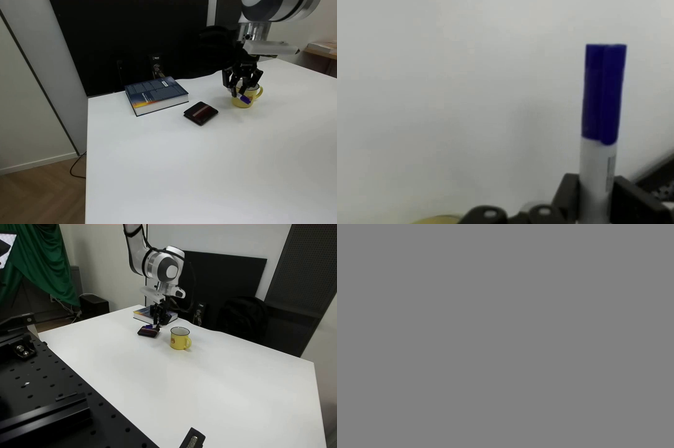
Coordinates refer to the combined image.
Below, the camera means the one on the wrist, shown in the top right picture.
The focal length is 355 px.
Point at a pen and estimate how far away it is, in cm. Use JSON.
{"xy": [599, 163], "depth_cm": 14.5}
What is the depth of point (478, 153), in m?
0.25
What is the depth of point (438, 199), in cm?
25.4
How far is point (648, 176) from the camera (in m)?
0.26
